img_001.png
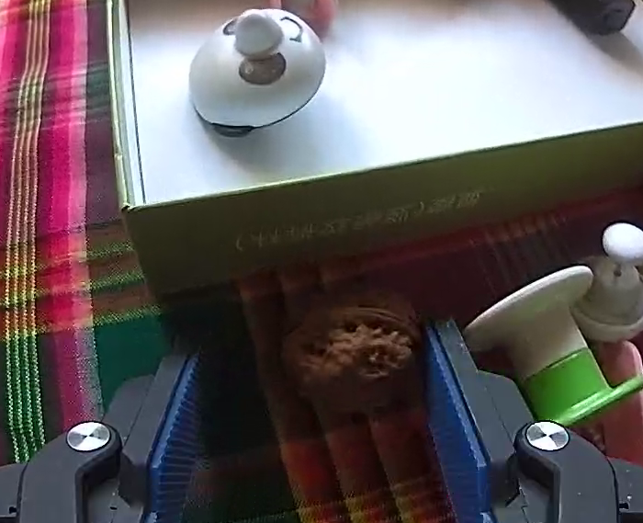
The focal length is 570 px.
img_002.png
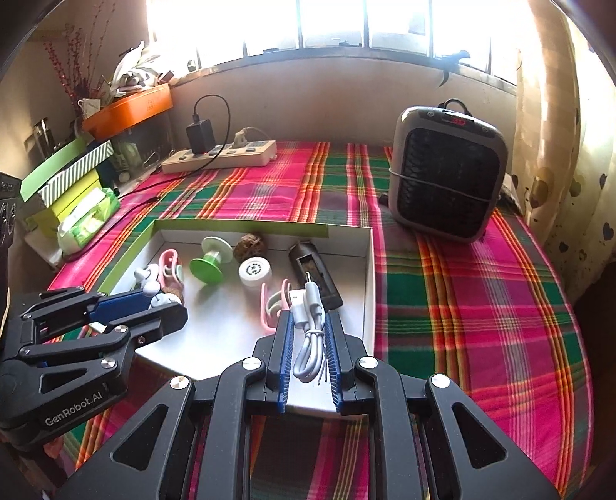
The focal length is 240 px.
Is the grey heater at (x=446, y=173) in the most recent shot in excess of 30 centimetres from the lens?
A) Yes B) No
B
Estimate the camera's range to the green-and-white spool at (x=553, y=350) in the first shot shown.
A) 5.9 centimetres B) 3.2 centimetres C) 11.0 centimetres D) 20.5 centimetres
C
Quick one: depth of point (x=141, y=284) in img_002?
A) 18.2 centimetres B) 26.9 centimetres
A
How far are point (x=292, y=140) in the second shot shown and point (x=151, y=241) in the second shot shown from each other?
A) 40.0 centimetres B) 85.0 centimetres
A
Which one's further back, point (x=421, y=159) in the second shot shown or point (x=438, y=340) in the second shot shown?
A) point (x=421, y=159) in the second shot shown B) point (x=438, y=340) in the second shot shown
A
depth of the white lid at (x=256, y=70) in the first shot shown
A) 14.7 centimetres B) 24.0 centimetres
A
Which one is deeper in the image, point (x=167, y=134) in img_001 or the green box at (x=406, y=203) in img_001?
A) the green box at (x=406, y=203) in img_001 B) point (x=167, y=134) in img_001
B
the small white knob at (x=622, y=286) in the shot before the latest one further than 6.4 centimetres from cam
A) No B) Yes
B
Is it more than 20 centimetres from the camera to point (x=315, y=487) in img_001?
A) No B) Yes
A
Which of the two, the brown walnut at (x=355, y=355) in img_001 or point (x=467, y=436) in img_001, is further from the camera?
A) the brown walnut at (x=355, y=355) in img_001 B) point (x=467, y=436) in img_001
A
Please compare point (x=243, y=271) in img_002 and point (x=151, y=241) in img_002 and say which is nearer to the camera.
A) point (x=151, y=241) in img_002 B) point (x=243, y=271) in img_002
B
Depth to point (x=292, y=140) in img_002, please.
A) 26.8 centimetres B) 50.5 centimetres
B
